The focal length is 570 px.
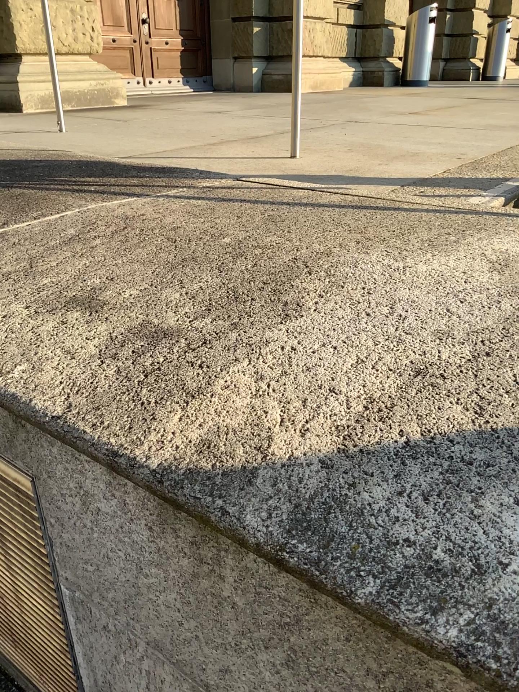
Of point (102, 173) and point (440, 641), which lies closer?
point (440, 641)

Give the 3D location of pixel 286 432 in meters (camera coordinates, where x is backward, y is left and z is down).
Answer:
(-0.65, -0.03, 0.11)

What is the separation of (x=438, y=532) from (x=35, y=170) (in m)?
2.14

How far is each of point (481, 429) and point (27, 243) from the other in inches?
42.7

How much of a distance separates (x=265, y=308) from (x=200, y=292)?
140mm

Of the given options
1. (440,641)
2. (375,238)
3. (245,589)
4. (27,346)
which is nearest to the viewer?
(440,641)

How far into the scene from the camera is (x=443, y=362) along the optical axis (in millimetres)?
780

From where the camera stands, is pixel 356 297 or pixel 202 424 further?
pixel 356 297

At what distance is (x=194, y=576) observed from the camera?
850mm

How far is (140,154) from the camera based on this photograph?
2768 millimetres

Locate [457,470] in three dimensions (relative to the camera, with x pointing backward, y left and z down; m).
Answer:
(-0.58, -0.20, 0.13)

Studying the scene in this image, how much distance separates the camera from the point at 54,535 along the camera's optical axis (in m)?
1.14

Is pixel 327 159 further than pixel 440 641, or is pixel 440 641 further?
pixel 327 159

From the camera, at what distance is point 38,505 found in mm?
1157

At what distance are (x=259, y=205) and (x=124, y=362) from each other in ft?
3.11

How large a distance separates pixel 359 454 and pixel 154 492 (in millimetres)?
224

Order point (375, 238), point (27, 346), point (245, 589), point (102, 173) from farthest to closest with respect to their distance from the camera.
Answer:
point (102, 173) → point (375, 238) → point (27, 346) → point (245, 589)

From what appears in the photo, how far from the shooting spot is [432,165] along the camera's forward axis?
2.50m

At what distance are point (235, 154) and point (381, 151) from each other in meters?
0.74

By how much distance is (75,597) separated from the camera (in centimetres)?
120

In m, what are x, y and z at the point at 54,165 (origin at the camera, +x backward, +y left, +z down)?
(-2.32, 0.83, -0.70)

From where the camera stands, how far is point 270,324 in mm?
905

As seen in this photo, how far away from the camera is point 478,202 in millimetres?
1705
